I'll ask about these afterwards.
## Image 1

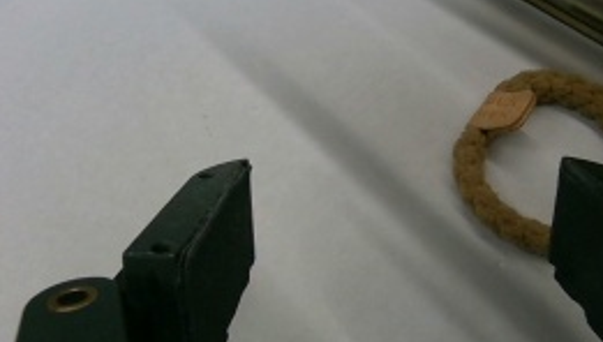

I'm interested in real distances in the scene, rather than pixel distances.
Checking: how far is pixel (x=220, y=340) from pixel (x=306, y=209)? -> around 6.4 cm
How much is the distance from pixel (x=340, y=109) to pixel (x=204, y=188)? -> around 7.9 cm
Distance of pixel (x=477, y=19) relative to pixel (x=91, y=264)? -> around 14.1 cm
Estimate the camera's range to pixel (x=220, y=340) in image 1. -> around 7.7 cm
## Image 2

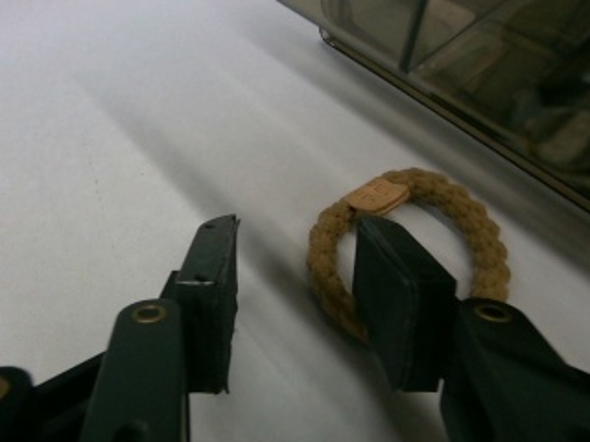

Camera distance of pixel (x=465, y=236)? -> around 11.2 cm
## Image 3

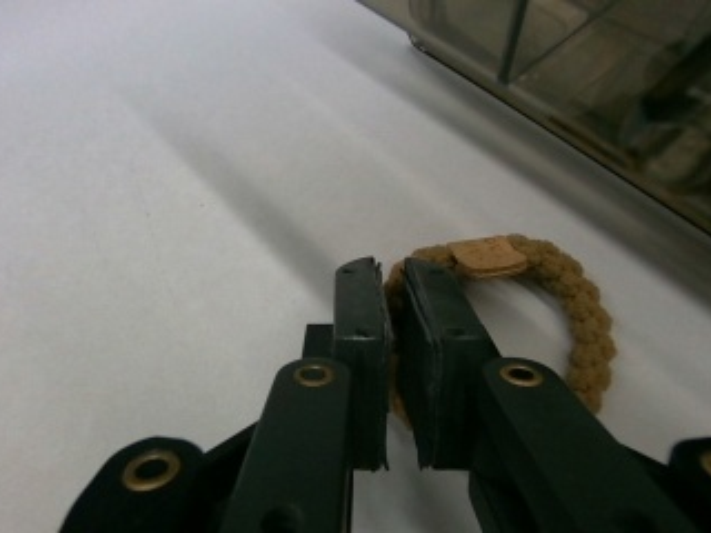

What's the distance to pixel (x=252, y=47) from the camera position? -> around 18.0 cm
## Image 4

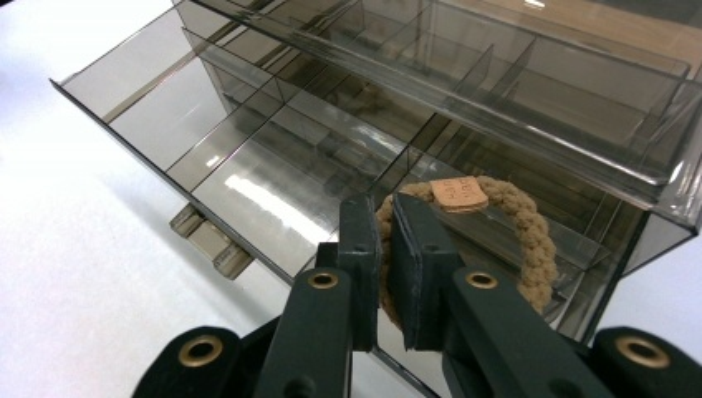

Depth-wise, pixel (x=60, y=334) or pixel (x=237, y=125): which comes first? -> pixel (x=60, y=334)
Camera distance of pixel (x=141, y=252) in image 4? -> around 22.1 cm
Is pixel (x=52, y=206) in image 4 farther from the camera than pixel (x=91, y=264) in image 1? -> yes
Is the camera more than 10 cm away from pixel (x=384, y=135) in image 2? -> yes
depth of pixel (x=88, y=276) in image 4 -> around 21.6 cm
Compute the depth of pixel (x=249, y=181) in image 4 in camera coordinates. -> around 24.3 cm
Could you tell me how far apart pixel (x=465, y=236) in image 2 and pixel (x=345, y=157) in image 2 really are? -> around 4.8 cm
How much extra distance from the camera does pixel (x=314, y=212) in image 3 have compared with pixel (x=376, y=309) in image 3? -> around 5.6 cm
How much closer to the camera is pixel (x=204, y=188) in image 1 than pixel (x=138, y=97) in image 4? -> 10.4 cm
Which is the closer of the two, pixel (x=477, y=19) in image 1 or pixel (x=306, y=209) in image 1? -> pixel (x=306, y=209) in image 1
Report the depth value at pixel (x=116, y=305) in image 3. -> around 12.5 cm
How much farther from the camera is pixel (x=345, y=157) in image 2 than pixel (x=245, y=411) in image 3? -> 3.1 cm
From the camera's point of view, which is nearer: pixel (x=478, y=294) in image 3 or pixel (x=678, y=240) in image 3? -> pixel (x=478, y=294) in image 3
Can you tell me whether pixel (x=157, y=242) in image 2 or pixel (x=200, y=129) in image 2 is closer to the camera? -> pixel (x=157, y=242) in image 2
